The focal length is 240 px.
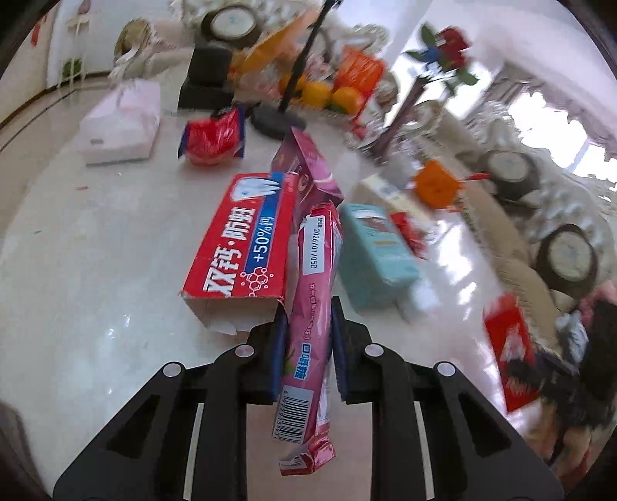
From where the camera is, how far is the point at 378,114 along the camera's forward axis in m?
1.139

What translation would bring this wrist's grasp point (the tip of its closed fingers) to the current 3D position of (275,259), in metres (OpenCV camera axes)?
(-0.015, -0.031, -0.022)

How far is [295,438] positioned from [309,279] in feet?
0.230

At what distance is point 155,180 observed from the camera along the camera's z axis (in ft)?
0.653

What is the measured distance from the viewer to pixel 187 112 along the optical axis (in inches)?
12.37

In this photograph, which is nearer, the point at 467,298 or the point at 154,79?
the point at 467,298

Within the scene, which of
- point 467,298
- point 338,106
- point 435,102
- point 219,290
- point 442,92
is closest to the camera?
point 219,290

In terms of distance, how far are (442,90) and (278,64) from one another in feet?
8.943

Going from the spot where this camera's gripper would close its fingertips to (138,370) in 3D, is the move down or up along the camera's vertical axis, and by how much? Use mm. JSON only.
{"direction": "down", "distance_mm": 37}

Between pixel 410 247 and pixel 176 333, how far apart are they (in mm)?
206

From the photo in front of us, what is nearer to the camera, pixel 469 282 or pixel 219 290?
pixel 219 290

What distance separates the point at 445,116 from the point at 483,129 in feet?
1.832

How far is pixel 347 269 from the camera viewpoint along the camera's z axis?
0.195 metres

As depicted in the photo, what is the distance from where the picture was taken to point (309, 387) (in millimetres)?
82

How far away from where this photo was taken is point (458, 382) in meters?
0.057

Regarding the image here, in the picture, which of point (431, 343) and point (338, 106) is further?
point (338, 106)

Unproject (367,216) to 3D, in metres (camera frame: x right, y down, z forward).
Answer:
(0.052, -0.030, 0.202)

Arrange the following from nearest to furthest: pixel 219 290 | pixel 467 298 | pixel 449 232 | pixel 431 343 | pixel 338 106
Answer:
pixel 219 290, pixel 431 343, pixel 467 298, pixel 449 232, pixel 338 106

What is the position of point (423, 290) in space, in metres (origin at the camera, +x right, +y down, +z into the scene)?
(0.108, 0.038, 0.202)

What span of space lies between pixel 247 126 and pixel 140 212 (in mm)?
250

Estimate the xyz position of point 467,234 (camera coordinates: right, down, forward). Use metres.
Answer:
(0.341, -0.033, 0.422)

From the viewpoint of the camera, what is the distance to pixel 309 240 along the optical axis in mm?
116

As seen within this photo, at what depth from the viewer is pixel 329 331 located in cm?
9.6

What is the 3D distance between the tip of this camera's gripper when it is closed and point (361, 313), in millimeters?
81

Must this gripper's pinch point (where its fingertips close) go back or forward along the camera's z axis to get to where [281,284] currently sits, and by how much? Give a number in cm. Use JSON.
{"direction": "back", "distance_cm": 3.0}

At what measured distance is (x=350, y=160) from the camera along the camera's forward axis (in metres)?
0.395

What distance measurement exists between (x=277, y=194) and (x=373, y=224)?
0.310ft
